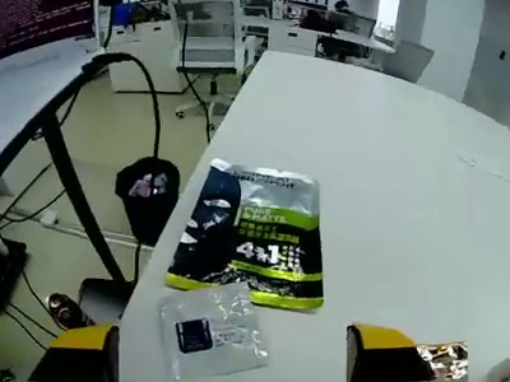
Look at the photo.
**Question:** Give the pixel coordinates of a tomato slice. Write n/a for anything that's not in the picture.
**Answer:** n/a

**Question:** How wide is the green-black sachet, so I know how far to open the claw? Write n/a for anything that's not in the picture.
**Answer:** 11.5 cm

